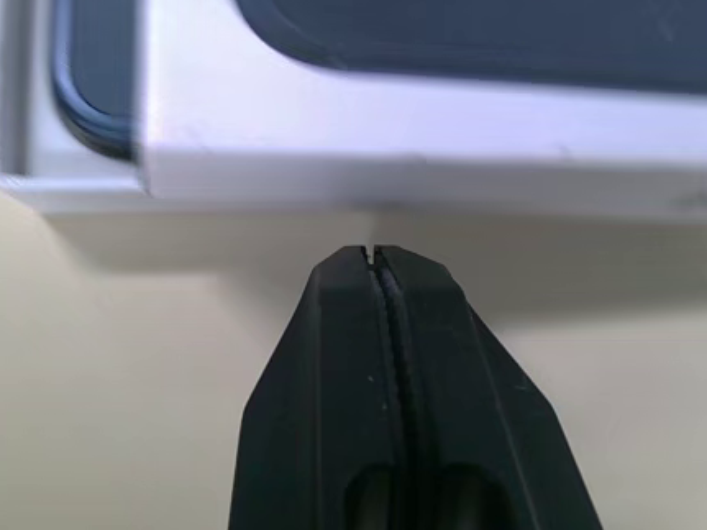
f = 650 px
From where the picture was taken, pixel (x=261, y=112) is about 8.3 centimetres away.
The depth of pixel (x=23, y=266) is 11.1 centimetres.
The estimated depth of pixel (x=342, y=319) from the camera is 7.4 centimetres.
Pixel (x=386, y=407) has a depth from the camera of 6.4 centimetres.
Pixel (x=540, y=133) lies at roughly 9.1 centimetres from the camera.
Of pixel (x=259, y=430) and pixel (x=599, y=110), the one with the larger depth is pixel (x=599, y=110).
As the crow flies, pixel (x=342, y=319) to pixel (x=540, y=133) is 4.0 centimetres.
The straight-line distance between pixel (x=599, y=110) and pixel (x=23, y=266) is 9.8 centimetres.
